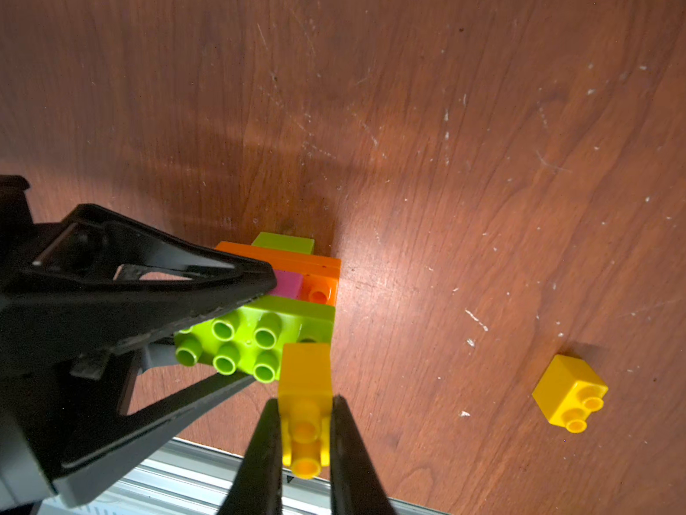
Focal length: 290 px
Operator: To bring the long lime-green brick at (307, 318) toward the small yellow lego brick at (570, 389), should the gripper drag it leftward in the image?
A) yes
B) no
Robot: B
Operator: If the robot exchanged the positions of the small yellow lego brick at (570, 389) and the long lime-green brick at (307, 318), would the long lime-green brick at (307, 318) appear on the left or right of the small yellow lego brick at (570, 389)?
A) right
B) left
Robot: A
